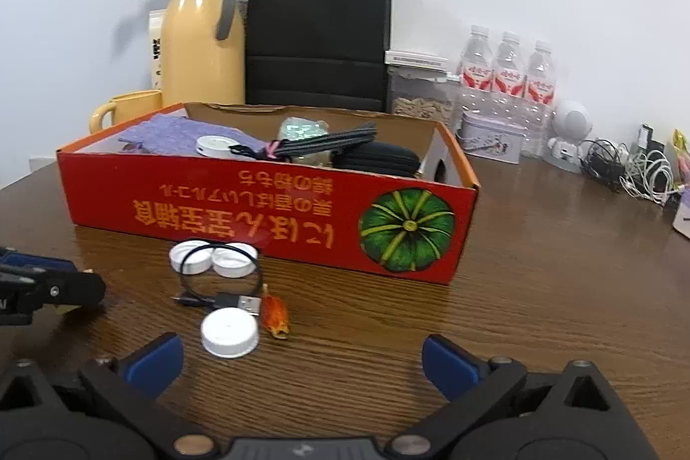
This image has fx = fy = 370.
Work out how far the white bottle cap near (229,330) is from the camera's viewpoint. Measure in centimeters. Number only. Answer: 18.4
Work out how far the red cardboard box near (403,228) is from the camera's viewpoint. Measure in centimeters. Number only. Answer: 22.2
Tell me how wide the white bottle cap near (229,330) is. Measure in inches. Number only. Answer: 1.2
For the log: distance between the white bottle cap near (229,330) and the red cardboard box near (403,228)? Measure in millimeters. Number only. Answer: 120
